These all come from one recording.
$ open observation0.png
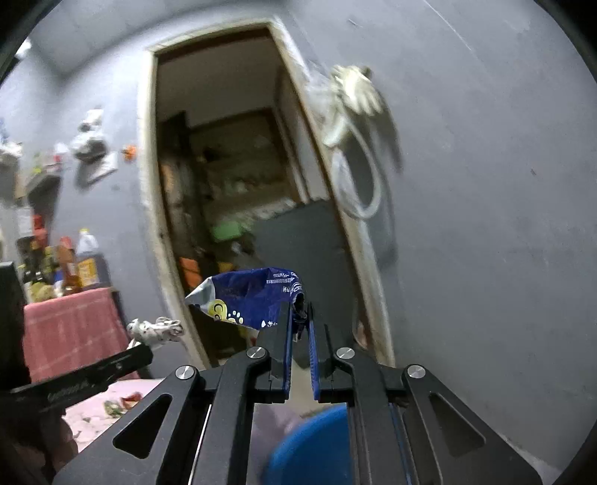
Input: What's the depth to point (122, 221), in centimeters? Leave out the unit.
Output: 69.0
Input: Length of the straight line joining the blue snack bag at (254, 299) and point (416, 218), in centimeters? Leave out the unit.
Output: 64.0
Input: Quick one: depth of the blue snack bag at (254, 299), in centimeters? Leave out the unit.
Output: 15.6
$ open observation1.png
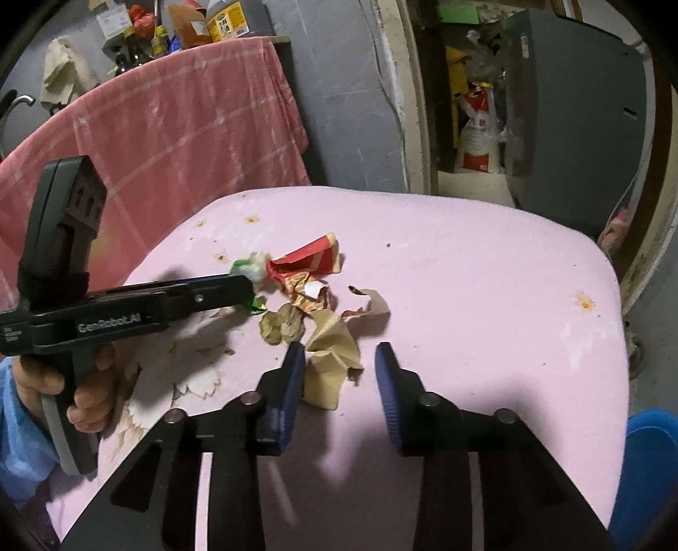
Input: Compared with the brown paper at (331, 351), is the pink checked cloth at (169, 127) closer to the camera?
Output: Nope.
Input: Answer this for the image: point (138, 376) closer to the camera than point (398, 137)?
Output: Yep.
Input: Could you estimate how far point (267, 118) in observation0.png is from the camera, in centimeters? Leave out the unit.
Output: 204.4
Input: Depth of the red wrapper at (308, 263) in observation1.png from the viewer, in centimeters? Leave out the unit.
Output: 16.1
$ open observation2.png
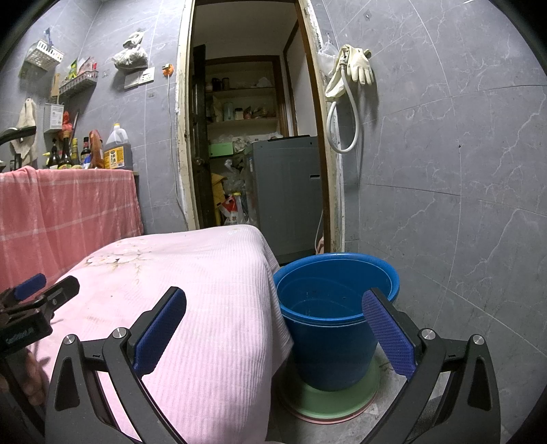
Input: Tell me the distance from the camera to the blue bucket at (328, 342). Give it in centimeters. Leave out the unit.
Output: 30.8
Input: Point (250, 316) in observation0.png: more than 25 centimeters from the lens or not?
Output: Nope.
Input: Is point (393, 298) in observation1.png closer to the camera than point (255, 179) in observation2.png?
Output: Yep.
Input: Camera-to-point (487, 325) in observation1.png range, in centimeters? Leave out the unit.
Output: 11.4
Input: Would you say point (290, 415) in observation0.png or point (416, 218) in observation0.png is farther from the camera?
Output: point (416, 218) in observation0.png
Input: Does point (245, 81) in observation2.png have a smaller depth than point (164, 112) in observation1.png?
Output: Nope.
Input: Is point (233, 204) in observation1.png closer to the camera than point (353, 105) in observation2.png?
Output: Yep.
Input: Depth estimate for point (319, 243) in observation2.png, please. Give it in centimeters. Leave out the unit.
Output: 141.8
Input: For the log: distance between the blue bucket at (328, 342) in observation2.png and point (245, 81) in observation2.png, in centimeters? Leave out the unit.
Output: 247.3
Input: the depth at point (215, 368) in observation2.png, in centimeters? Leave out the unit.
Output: 15.4
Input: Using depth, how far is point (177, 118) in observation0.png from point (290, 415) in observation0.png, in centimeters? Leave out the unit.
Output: 209.4
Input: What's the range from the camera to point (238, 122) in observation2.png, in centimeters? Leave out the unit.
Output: 201.9
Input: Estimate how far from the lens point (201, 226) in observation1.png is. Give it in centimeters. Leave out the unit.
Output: 25.5
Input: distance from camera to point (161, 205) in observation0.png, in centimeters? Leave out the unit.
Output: 77.2
